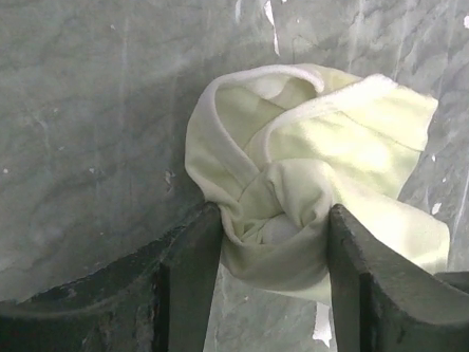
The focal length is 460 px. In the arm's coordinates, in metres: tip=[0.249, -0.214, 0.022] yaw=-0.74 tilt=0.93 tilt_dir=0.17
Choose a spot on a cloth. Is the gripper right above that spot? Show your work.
Cloth: pixel (306, 134)
Going straight down, the gripper lands at: (269, 209)
Error right in the picture ≈ 0.017 m
Error up in the picture ≈ 0.023 m
Picture right, in the arm's axes = (cos(yaw), sin(yaw)) = (cos(-0.74), sin(-0.74)) = (0.738, -0.674)
Picture up, in the arm's axes = (-sin(yaw), cos(yaw)) = (0.674, 0.738)
Move = error right × picture right + error up × picture up = 0.017 × (0.738, -0.674) + 0.023 × (0.674, 0.738) = (0.028, 0.006) m
New position = tip + move = (0.249, -0.214) + (0.028, 0.006) = (0.277, -0.208) m
Length of the move = √(0.028² + 0.006²) = 0.029 m
Lined up (within 0.02 m)? 0.029 ≥ 0.02, so no
